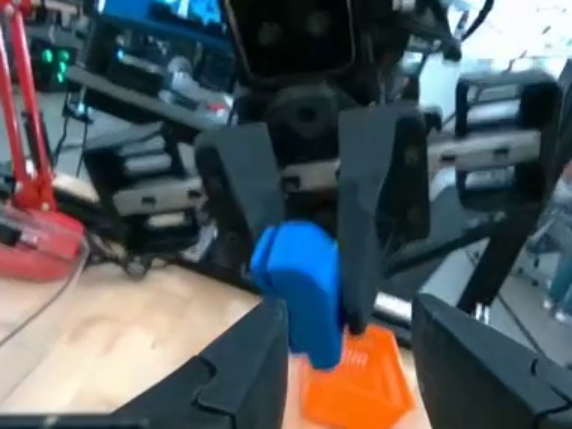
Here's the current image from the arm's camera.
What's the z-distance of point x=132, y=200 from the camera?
0.208 m
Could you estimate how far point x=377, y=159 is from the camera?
0.162 m
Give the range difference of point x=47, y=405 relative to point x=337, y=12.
0.208 m
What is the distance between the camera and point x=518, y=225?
0.629 m
